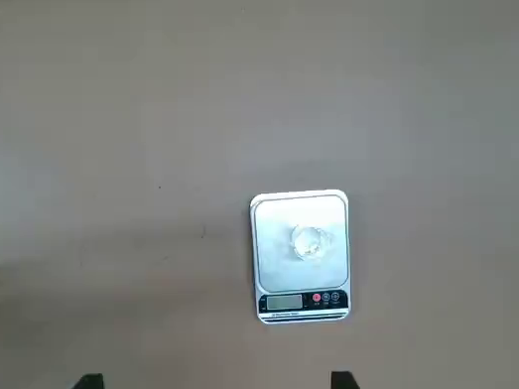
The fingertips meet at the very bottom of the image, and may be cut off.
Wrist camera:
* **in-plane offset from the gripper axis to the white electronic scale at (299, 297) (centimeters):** right: 9 / down: 8
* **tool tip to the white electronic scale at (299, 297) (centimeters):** 45
